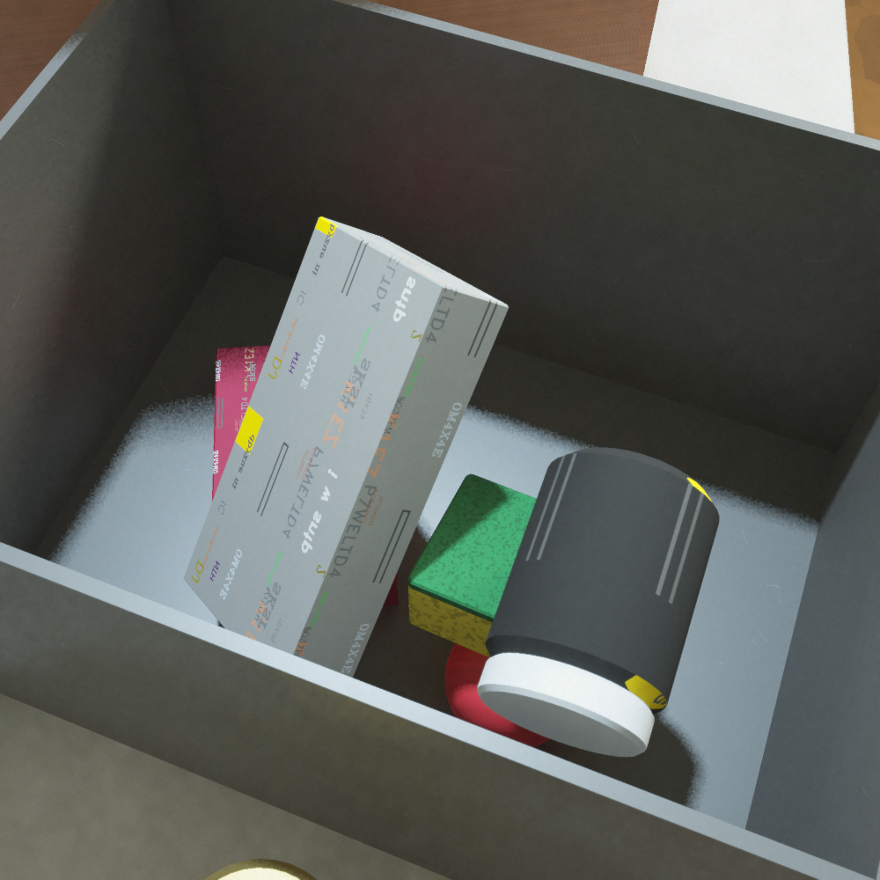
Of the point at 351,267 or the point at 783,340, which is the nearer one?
the point at 351,267

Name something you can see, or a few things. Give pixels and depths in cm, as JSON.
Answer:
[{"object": "box", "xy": [341, 445], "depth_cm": 46.8}]

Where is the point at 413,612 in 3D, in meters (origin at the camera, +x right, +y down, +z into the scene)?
(-0.012, 0.078, 0.517)

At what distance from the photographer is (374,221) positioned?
63.7 cm

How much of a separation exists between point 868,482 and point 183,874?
0.367m

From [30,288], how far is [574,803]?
340 millimetres

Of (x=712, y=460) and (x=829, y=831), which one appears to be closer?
(x=829, y=831)

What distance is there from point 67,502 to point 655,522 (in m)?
0.348

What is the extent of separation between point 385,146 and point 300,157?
5.7 cm

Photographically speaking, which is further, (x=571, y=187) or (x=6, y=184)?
(x=571, y=187)

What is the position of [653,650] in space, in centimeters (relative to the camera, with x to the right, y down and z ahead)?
(7.7, 7.6, 41.6)

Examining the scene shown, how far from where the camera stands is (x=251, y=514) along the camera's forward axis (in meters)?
0.509

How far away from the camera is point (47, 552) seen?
2.014 feet

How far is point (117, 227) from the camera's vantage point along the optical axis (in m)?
0.585

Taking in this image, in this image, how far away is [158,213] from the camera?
0.622 metres

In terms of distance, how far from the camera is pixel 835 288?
549 mm

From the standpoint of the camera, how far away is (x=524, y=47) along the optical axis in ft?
1.657

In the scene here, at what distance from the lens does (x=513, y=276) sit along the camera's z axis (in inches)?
24.86
